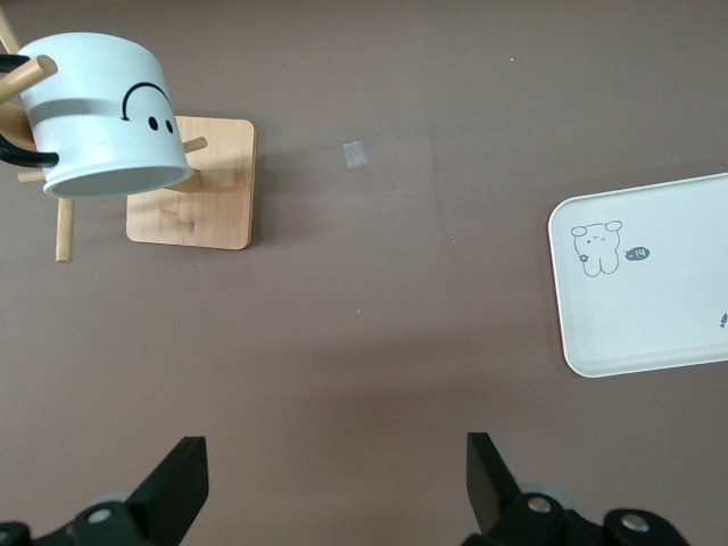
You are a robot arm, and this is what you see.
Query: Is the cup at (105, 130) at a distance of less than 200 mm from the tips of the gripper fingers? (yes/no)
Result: no
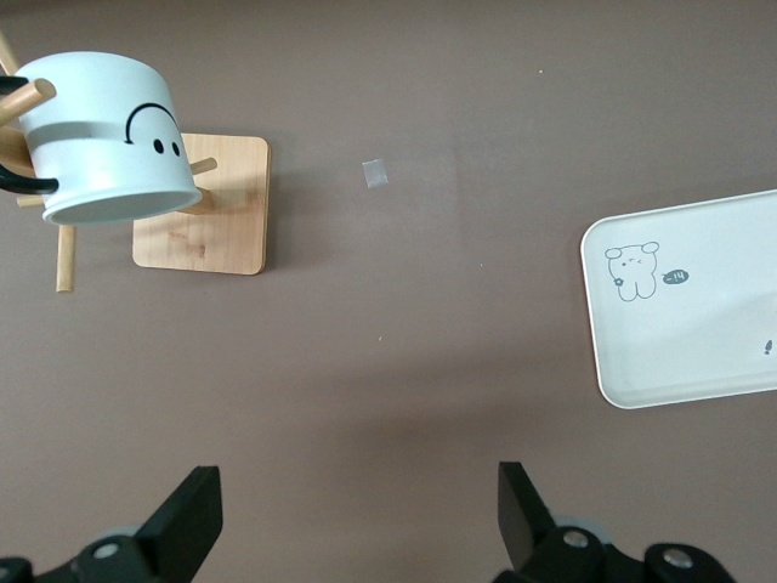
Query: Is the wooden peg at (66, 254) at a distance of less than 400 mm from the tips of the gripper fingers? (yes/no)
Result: yes
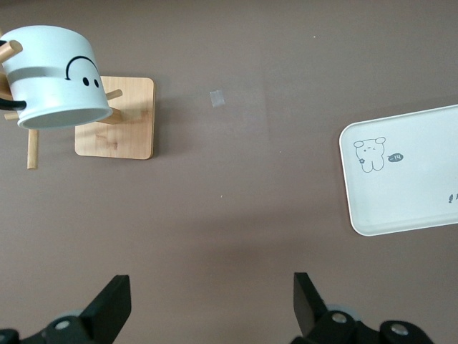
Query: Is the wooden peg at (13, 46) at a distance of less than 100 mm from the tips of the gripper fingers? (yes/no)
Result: no
